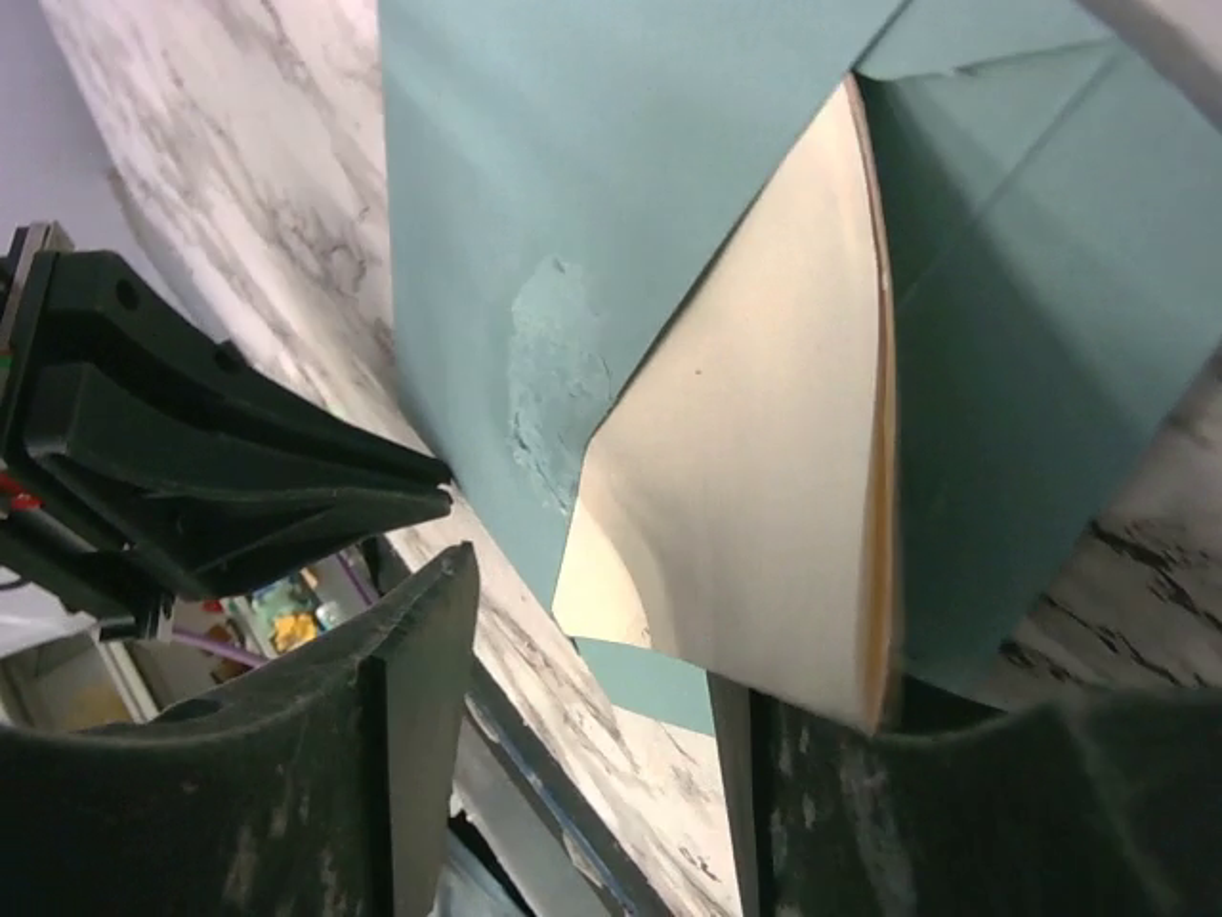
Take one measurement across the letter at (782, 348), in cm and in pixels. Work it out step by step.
Physical size ≈ 8.2 cm
Endpoints: (715, 670), (836, 92)
Size in pixels = √((836 − 715)² + (670 − 92)²) = 591 px
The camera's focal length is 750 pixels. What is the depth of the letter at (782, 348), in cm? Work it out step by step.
Depth = focal length × physical size / size in pixels = 750 × 8.2 / 591 = 10.4 cm
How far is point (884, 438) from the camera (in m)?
0.081
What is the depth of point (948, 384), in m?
0.088
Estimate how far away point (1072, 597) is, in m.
0.090
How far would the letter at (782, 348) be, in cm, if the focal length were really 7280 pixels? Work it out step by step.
Depth = focal length × physical size / size in pixels = 7280 × 8.2 / 591 = 101.0 cm
